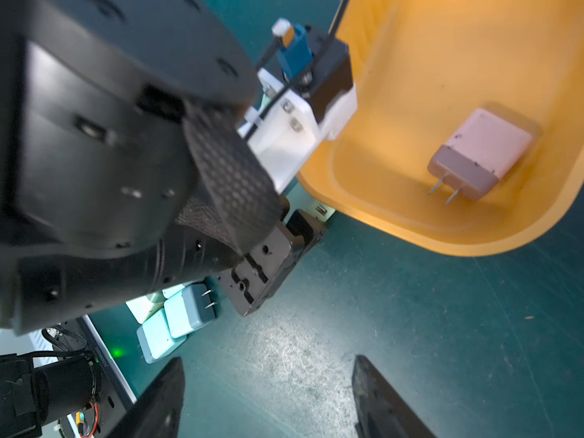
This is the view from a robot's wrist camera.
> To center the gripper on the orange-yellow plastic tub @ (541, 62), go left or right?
It's right for the orange-yellow plastic tub @ (541, 62).
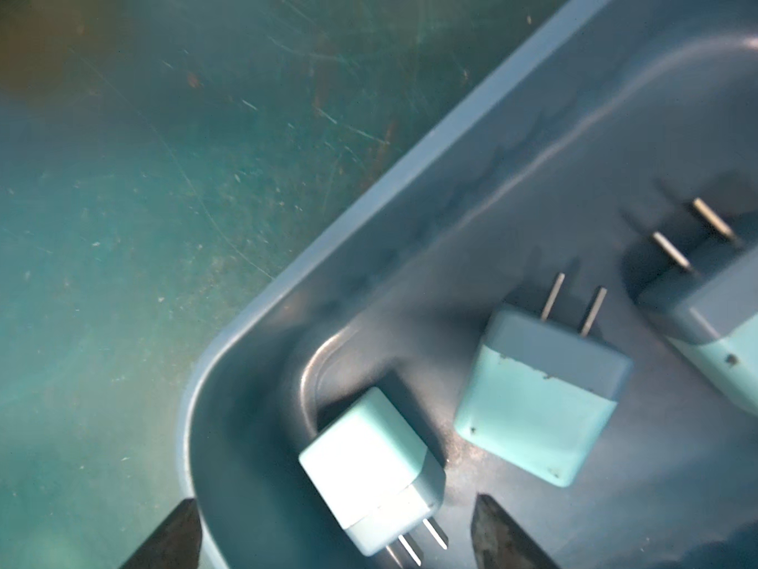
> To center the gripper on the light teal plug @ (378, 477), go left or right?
It's right for the light teal plug @ (378, 477).
